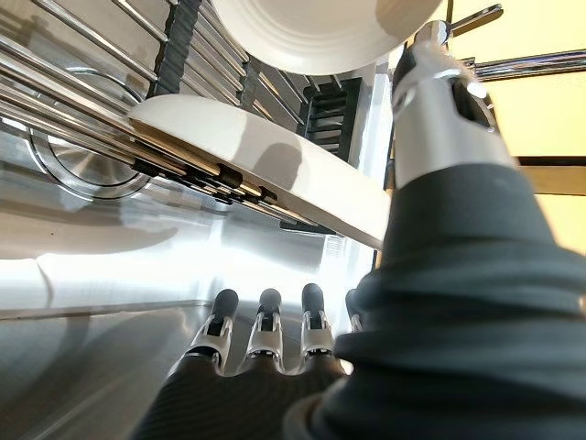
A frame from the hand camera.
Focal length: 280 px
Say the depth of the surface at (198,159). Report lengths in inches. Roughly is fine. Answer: Somewhere near 7 inches.
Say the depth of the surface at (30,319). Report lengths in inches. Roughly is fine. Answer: Somewhere near 12 inches.
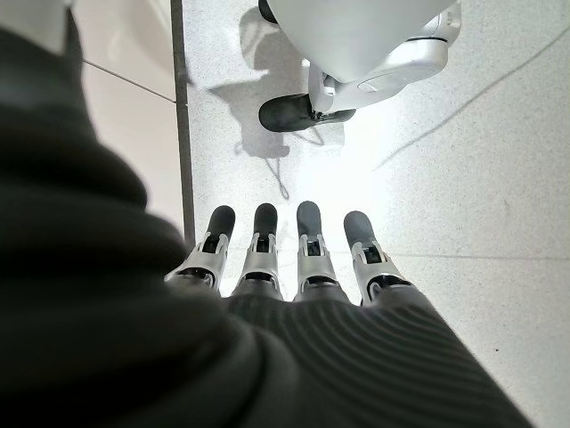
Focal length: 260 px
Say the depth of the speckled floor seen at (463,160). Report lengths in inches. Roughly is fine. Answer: Somewhere near 19 inches.
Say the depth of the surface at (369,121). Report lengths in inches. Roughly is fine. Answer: Somewhere near 20 inches.
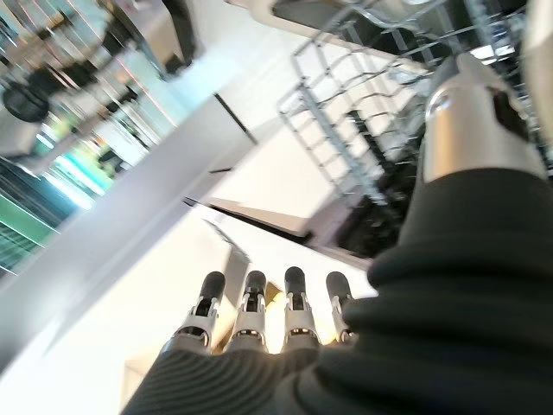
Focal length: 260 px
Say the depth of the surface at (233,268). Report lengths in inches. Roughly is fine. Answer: Somewhere near 49 inches.
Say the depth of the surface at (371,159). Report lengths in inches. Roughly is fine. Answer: Somewhere near 21 inches.
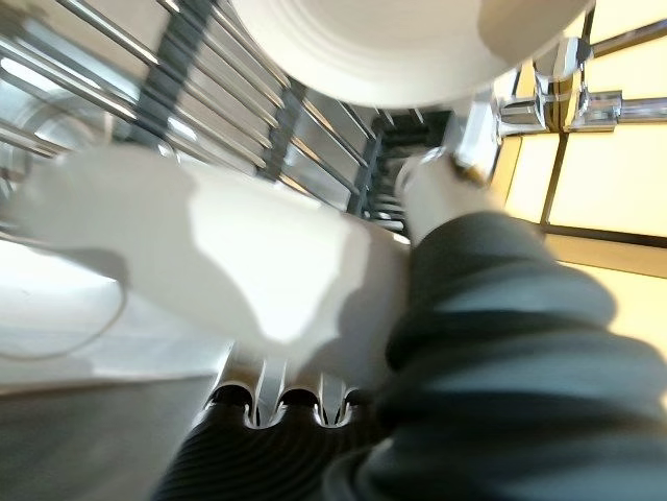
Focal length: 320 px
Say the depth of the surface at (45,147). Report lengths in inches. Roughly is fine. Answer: Somewhere near 6 inches.
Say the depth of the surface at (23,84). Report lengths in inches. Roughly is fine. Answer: Somewhere near 5 inches.
